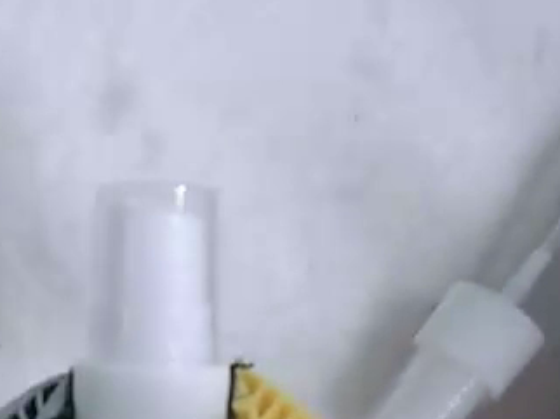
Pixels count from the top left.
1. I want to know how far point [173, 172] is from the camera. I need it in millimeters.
189 millimeters
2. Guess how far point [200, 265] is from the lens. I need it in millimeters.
118 millimeters
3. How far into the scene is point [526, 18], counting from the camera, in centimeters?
21.7 centimeters
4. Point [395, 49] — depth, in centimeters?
20.8 centimeters
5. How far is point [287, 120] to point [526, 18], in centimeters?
6.9 centimeters
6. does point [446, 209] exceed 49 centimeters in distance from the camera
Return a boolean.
false
